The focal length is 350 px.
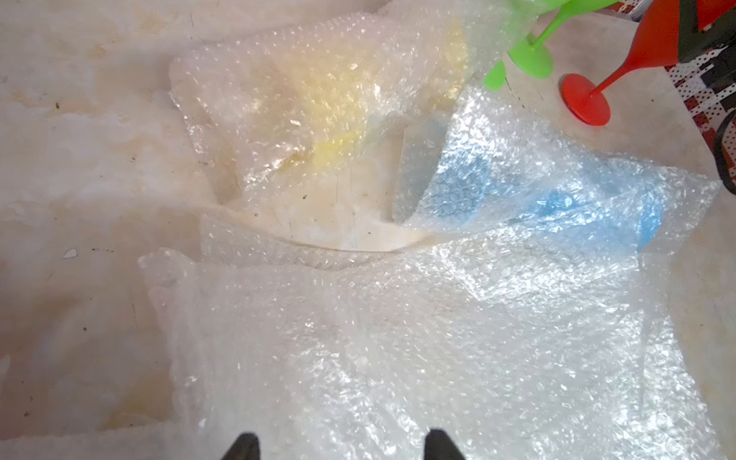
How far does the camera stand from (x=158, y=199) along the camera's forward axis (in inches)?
9.13

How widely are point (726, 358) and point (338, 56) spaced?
496 mm

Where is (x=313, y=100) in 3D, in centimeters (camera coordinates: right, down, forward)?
(-3.2, -7.0, 20.9)

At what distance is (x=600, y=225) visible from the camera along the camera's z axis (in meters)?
0.29

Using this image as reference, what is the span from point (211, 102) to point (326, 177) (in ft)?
0.39

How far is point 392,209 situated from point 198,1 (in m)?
0.24

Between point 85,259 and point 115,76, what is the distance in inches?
5.25

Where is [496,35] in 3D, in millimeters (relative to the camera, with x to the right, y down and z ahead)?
(105, -149, 310)

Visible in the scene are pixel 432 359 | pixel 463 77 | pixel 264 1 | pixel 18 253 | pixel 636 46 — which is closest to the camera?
pixel 18 253

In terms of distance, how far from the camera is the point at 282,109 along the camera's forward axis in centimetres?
19.8

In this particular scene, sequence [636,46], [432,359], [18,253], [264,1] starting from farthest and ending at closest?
[636,46] > [264,1] > [432,359] > [18,253]

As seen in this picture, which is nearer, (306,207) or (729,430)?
(306,207)

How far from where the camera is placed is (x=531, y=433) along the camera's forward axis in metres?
0.27

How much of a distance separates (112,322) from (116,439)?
94 mm

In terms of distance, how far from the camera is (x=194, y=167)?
0.25 meters

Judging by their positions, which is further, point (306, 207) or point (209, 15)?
point (209, 15)

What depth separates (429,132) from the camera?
10.21 inches

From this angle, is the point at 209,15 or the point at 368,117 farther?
the point at 209,15

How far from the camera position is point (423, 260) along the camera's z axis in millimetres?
296

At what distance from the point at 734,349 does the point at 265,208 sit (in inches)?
20.46

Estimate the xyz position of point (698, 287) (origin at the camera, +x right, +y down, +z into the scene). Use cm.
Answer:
(37.4, 6.3, 43.3)

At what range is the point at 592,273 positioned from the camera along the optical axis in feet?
1.02

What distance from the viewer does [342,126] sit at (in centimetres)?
22.2
